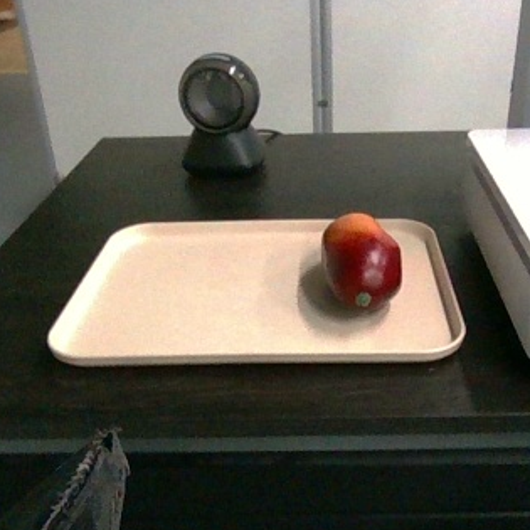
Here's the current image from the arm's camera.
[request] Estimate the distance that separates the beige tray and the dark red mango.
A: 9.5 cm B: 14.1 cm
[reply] B
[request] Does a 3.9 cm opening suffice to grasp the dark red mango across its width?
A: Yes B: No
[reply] B
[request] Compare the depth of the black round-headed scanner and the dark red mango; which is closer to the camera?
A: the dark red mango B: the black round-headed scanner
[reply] A
